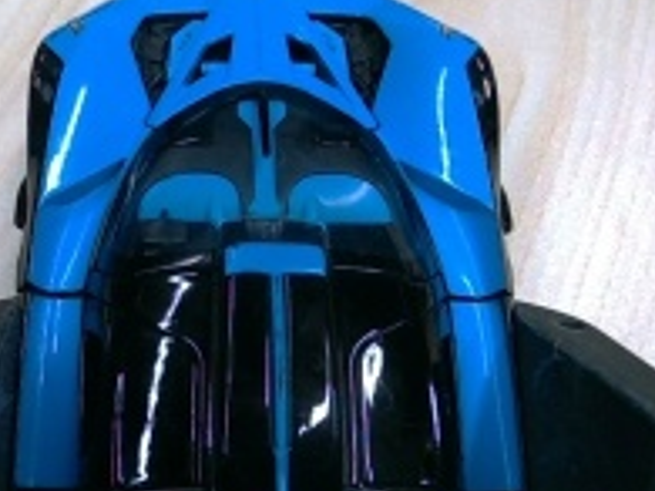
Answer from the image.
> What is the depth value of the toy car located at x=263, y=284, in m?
0.080
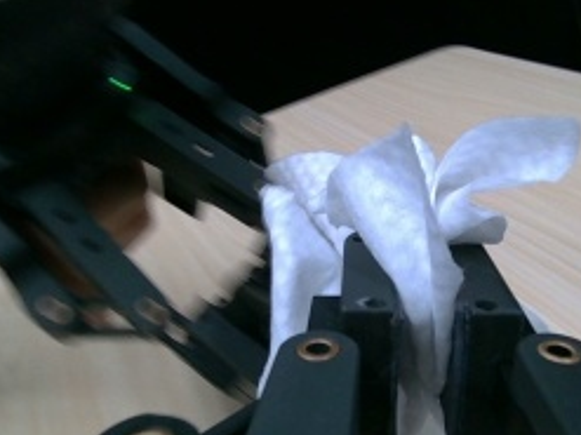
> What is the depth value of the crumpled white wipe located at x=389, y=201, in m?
0.091
